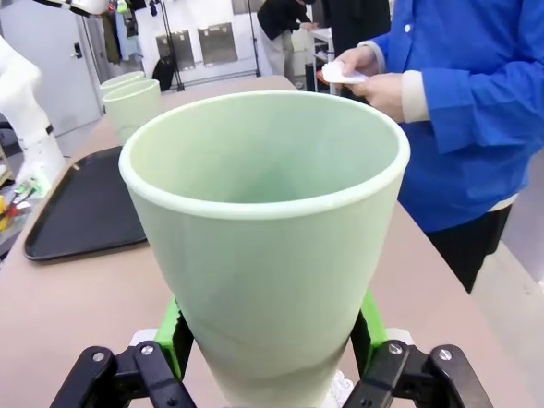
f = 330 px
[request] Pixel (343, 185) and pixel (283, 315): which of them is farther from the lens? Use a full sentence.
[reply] Of pixel (343, 185) and pixel (283, 315), the one sitting further away is pixel (343, 185).
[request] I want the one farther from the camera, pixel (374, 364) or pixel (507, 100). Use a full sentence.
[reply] Of pixel (374, 364) and pixel (507, 100), the camera is farther from pixel (507, 100).
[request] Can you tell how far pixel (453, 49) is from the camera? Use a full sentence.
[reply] The depth at pixel (453, 49) is 40.8 centimetres.
